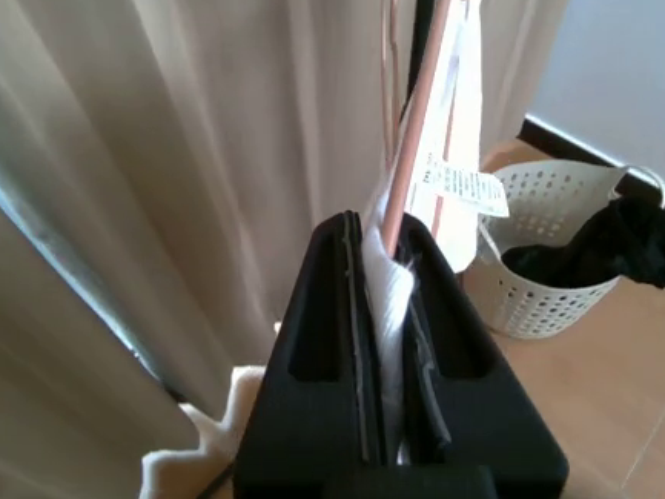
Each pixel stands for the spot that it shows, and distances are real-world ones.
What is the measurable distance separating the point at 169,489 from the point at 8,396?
2.027 feet

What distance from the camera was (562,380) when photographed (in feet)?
4.241

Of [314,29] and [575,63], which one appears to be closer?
[314,29]

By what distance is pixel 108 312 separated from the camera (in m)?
0.755

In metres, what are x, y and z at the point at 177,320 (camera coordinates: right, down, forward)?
(-0.276, 0.126, 0.898)

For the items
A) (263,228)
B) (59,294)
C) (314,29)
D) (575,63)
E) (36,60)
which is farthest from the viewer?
(575,63)

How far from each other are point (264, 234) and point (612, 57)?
1.127m

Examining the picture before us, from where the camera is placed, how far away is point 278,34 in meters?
0.655

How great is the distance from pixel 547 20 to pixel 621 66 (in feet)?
0.798

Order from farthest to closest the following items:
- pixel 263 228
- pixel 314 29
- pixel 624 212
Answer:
1. pixel 624 212
2. pixel 263 228
3. pixel 314 29

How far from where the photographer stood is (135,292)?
0.755 meters

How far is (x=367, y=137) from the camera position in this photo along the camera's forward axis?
102.2 centimetres

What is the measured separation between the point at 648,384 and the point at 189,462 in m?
1.165

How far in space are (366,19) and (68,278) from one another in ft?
1.926

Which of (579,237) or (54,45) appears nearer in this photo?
(54,45)

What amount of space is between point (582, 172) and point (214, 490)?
1.186 meters

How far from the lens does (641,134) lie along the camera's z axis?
146.9 cm

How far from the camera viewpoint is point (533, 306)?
3.770 ft

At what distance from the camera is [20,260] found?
0.560 metres

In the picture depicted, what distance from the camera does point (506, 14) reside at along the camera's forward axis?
1181mm

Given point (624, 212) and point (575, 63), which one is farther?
point (575, 63)

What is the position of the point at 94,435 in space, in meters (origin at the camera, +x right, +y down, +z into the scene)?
(-0.446, 0.348, 0.937)

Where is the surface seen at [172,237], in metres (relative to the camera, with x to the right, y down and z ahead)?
(-0.248, -0.019, 0.784)
